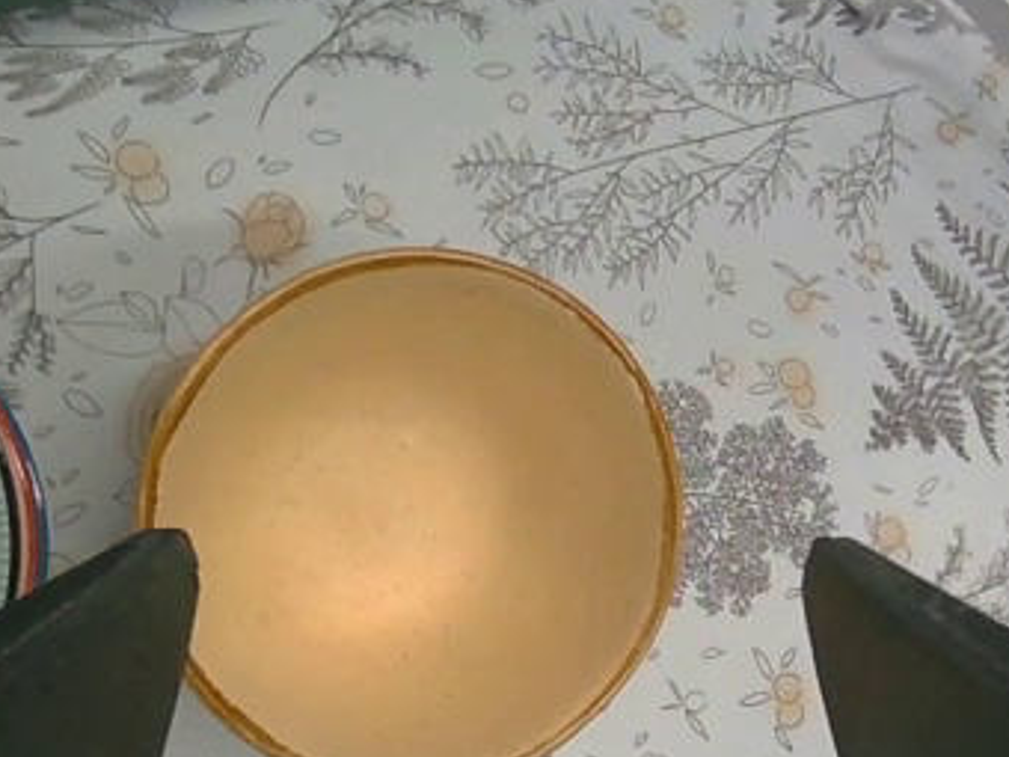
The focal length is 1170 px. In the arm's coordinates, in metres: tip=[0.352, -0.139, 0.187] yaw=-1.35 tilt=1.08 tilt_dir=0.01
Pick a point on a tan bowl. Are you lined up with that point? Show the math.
Tan bowl: at (416, 470)
Where the gripper would land, going straight down: (274, 588)
Gap right in the image ~ 0.020 m
Gap up in the image ~ 0.025 m
Image right, in the arm's axes = (cos(yaw), sin(yaw)) = (cos(-1.35), sin(-1.35)) = (0.219, -0.976)
Image up, in the arm's axes = (-sin(yaw), cos(yaw)) = (0.976, 0.219)
Move = gap right * image right + gap up * image up = 0.020 * (0.219, -0.976) + 0.025 * (0.976, 0.219) = (0.029, -0.014) m
Target = tip + move = (0.352, -0.139) + (0.029, -0.014) = (0.381, -0.153) m
Length of the move = sqrt(0.029**2 + (-0.014)**2) = 0.032 m
Lined up (within 0.02 m)? 0.032 >= 0.02, so no
